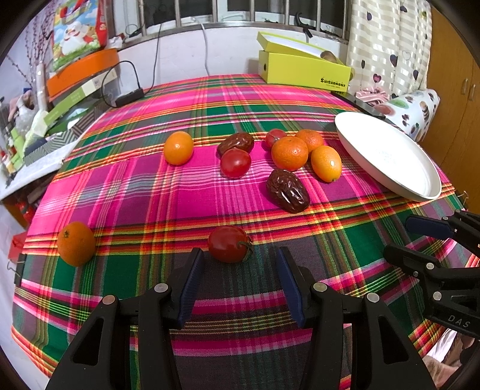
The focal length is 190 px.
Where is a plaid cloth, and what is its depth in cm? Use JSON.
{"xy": [147, 210], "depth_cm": 15.4}
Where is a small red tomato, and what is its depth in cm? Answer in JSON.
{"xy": [229, 244], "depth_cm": 11.1}
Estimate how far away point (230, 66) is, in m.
0.577
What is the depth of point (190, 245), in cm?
13.3
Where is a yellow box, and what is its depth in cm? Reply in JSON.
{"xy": [289, 61], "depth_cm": 37.7}
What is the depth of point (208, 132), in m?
0.237
